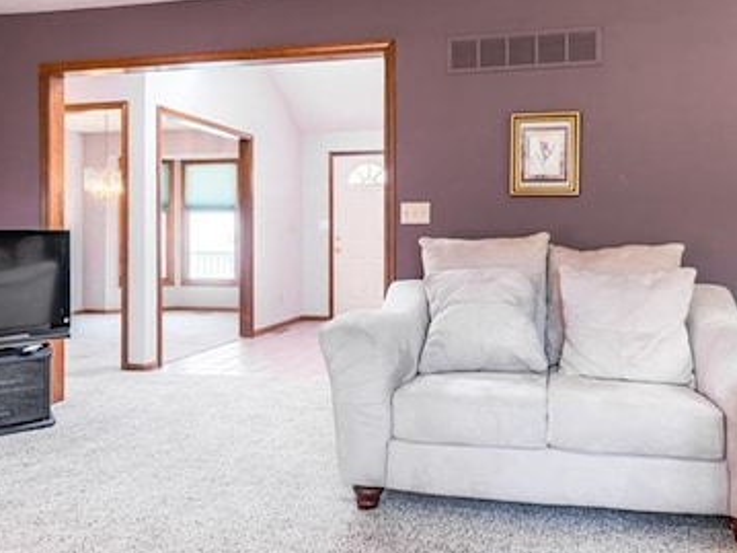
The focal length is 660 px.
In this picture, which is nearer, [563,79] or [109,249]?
[563,79]

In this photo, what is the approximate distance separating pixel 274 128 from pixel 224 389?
136 inches

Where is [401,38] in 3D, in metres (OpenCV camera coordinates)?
(0.18, -1.27, 3.39)

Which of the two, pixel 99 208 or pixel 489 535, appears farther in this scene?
pixel 99 208

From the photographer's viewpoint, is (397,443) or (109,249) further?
(109,249)

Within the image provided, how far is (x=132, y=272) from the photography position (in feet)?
17.0

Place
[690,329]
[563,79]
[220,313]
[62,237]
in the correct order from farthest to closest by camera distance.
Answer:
[220,313] → [62,237] → [563,79] → [690,329]

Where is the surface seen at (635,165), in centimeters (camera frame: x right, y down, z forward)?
(131, -54, 309)

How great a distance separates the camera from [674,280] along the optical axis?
2553mm

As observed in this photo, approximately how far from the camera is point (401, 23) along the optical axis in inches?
133

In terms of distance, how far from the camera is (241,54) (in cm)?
368

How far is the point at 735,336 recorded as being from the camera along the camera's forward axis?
2.24m

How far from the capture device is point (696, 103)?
9.79 feet

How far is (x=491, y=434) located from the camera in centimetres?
237

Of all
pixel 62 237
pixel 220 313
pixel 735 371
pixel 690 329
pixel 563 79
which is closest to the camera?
pixel 735 371

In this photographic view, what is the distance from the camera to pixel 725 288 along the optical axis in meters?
2.86

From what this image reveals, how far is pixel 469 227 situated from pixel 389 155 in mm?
585

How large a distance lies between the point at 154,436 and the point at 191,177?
6.08 meters

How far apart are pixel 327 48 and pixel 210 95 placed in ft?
8.59

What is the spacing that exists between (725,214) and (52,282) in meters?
3.58

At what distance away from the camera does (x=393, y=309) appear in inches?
109

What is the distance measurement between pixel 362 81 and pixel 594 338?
4.78 m

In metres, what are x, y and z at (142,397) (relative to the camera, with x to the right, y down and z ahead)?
(-1.42, 0.76, 4.33)
